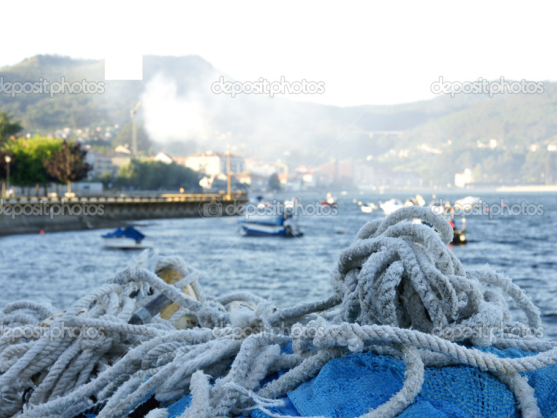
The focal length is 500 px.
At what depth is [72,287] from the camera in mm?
21673

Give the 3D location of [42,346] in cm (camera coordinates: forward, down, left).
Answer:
(236, 66, 113)

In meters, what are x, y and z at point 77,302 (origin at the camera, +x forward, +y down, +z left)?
(2.65, 0.50, 1.08)

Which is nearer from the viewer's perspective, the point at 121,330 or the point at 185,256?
the point at 121,330

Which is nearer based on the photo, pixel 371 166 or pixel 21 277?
pixel 21 277

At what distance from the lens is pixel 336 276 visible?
216 cm

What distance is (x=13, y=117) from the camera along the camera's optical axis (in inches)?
3015

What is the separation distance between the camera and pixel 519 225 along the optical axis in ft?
195

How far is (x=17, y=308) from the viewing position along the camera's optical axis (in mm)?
3184

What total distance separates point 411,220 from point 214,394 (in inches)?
42.1

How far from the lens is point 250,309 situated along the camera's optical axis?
2.85 m

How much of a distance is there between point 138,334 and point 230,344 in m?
0.68

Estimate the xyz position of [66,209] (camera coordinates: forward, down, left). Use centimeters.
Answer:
(4969, 3, 2139)

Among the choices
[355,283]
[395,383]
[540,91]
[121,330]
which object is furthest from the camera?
[540,91]

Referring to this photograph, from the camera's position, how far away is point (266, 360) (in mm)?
1928

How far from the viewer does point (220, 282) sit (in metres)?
23.1

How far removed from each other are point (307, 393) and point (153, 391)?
647 mm

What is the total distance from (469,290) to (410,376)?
0.44 meters

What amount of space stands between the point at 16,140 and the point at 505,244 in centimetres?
6464

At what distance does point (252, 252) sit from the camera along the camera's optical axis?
34.3 m

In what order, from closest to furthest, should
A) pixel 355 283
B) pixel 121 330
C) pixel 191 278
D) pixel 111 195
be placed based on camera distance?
1. pixel 355 283
2. pixel 121 330
3. pixel 191 278
4. pixel 111 195

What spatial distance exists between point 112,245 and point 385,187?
44.9 metres
